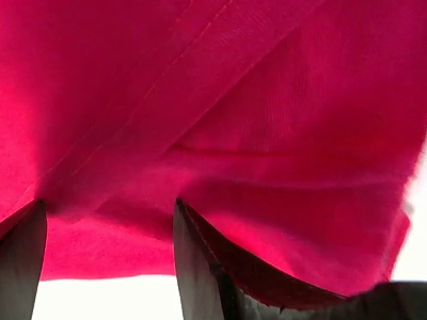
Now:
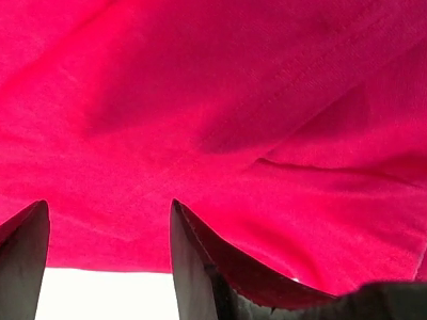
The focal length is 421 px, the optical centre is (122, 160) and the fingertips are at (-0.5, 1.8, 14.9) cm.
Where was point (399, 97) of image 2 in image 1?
[348, 49]
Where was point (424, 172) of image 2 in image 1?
[386, 152]
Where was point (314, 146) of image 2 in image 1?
[241, 124]
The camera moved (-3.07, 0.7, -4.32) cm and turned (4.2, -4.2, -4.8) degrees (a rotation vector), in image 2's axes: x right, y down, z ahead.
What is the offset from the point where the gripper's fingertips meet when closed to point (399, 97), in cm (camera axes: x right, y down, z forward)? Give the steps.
Match in image 1: (348, 49)
Lens distortion: small
Corrected for the turn = (348, 49) rotated by (-4.2, 4.2, 4.8) degrees = (393, 98)
Parallax in x = 393 - 399 = -6 px, too small to triangulate
Depth by eye ≈ 13.6 cm
Right of the camera ≈ 9.1 cm
Down from the camera ≈ -2.0 cm
From the fingertips = (right, down, depth) - fingertips = (9.1, -2.0, 13.6) - (-0.5, 1.8, 14.9) = (9.6, -3.8, -1.3) cm
Would the fingertips close on that exact spot? no
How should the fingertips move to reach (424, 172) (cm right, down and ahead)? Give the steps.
Match in image 1: (386, 152)
Lens distortion: small
Corrected for the turn = (386, 152) rotated by (-4.2, 4.2, 4.8) degrees = (431, 208)
Parallax in y = 208 - 172 = 36 px
Pixels from centre = 208 - 160 = 48 px
Depth = (focal length × move down - pixels from centre × move ahead) / parallax = (421 × 0.7 - 48 × (-4.32)) / 36 = (294.7 - (-207.36)) / 36 = 502.06 / 36 = 13.9 cm
Right of the camera = (x - centre x) × depth / focal length = (424 - 122) × 13.9 / 421 = 10.0 cm
Down from the camera = (y - centre y) × depth / focal length = (172 - 160) × 13.9 / 421 = 0.4 cm
From the fingertips = (right, down, depth) - fingertips = (10.0, 0.4, 13.9) - (-0.5, 1.8, 14.9) = (10.5, -1.4, -1.0) cm
Would the fingertips close on that exact spot? no
